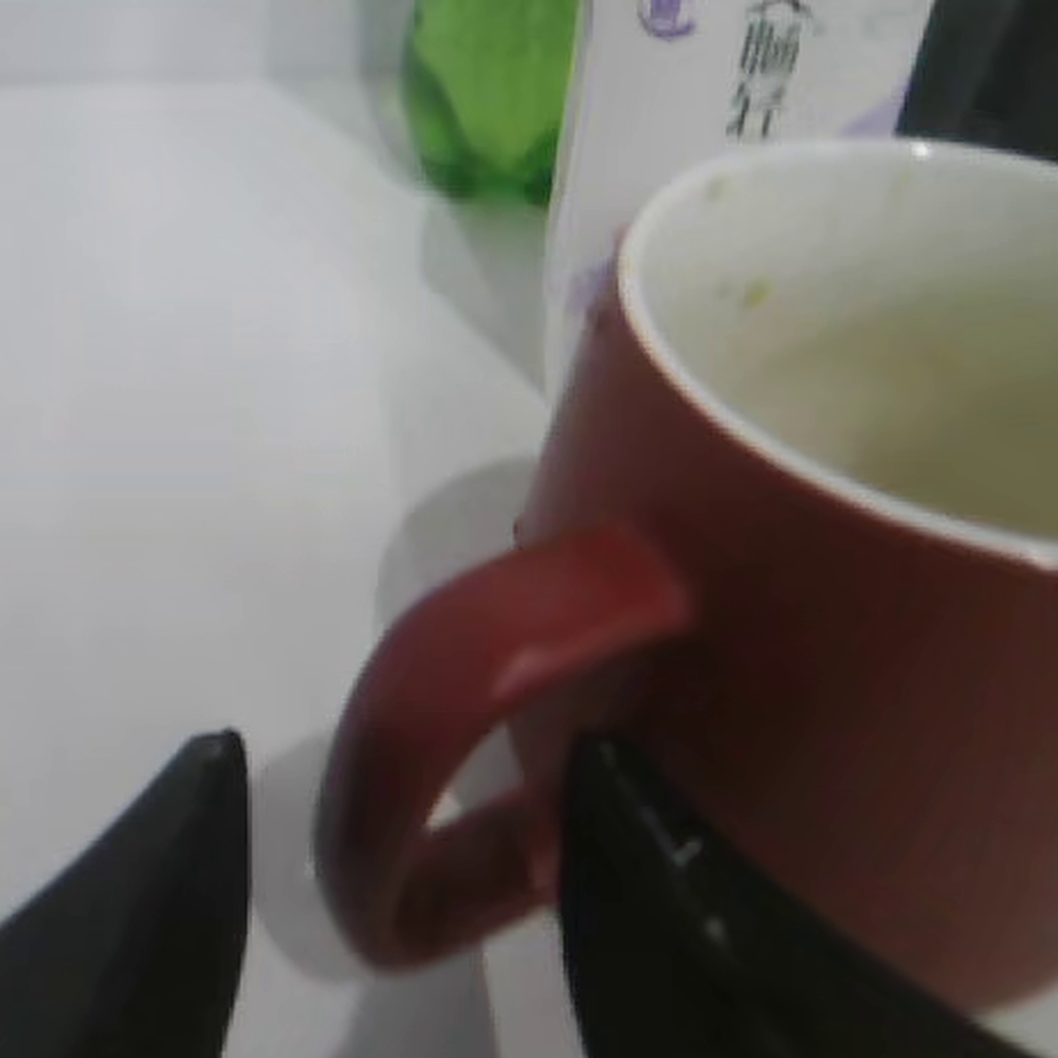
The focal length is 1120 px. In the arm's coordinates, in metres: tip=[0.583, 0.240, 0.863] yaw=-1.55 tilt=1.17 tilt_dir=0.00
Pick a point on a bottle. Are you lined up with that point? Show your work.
Bottle: pixel (486, 62)
Going straight down, the gripper lands at: (403, 844)
Gap right in the image ≈ 0.023 m
Gap up in the image ≈ 0.218 m
Image right, in the arm's axes = (cos(yaw), sin(yaw)) = (cos(-1.55), sin(-1.55)) = (0.021, -1.000)
Image up, in the arm's axes = (-sin(yaw), cos(yaw)) = (1.000, 0.021)
Move = gap right × image right + gap up × image up = 0.023 × (0.021, -1.000) + 0.218 × (1.000, 0.021) = (0.218, -0.018) m
New position = tip + move = (0.583, 0.240) + (0.218, -0.018) = (0.801, 0.222) m
Length of the move = √(0.218² + (-0.018)²) = 0.219 m
Lined up (within 0.02 m)? 0.219 ≥ 0.02, so no
